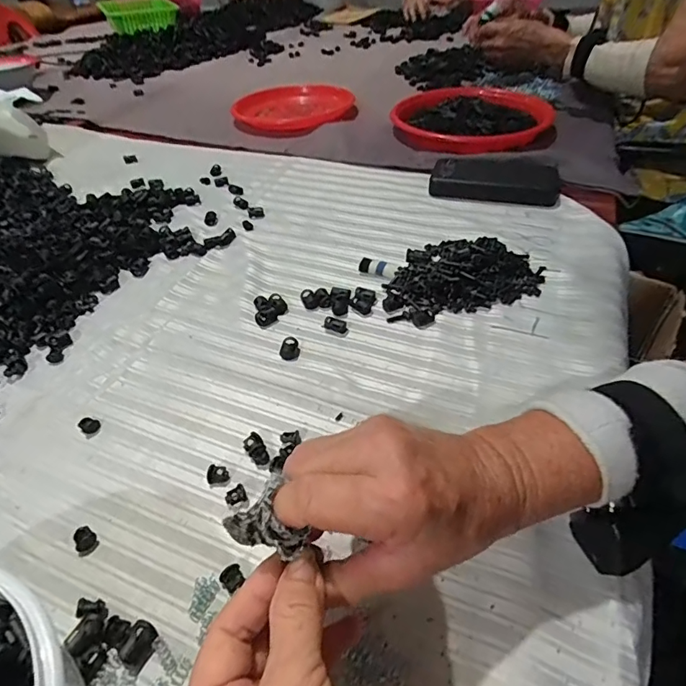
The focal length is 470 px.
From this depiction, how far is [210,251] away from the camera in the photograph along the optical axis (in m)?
0.520

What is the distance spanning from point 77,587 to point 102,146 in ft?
2.272

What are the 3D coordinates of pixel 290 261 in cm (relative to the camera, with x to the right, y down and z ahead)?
(-5.7, -8.9, 50.3)

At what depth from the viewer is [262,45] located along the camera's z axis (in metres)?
1.093

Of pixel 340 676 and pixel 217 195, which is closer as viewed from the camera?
pixel 340 676

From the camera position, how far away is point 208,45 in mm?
1051

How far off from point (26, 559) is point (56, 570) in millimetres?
22

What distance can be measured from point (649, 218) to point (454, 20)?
0.551m

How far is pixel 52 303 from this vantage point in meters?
0.438

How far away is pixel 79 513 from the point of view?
0.999ft

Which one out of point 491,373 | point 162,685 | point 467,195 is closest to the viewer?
point 162,685

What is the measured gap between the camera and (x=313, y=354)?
15.74 inches

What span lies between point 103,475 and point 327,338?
0.664ft

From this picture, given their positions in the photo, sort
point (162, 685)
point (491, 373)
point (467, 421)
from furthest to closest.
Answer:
point (491, 373)
point (467, 421)
point (162, 685)

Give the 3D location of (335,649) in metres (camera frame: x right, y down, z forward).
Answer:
(-0.004, 0.160, 0.246)

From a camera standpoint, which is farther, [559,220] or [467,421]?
[559,220]

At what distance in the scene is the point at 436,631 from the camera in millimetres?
255

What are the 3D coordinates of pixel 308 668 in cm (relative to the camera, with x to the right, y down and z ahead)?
(-1.2, 11.9, 17.2)

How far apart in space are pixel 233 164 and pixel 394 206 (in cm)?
26.4

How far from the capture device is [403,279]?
17.97 inches

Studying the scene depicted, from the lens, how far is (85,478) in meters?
0.323

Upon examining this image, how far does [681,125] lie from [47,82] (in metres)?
1.173
